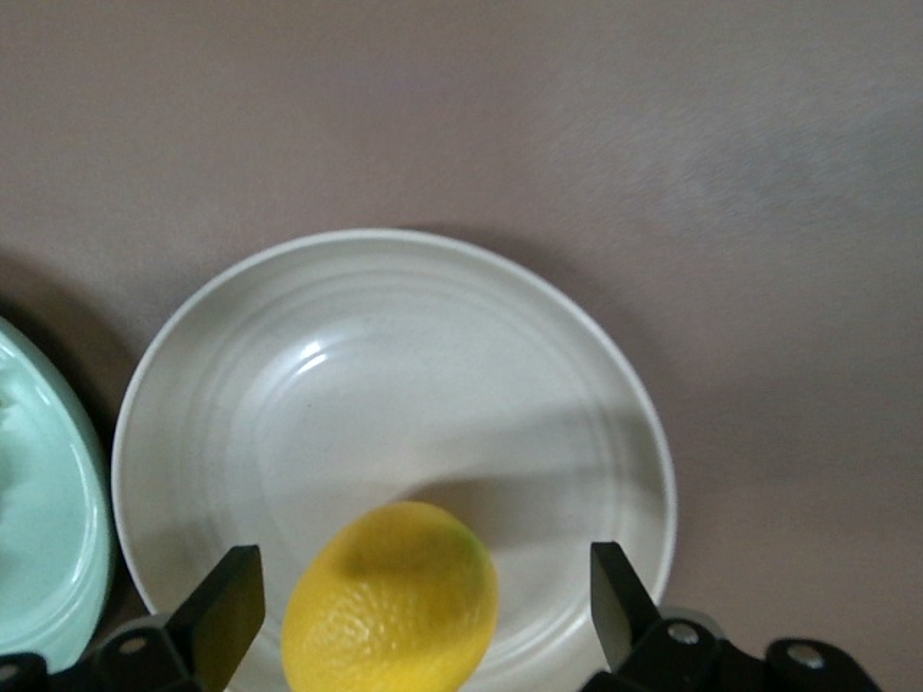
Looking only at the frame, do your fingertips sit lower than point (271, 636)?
no
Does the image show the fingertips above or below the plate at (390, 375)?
below
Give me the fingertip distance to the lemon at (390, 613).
about 2.0cm
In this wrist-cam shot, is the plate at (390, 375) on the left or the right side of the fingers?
left
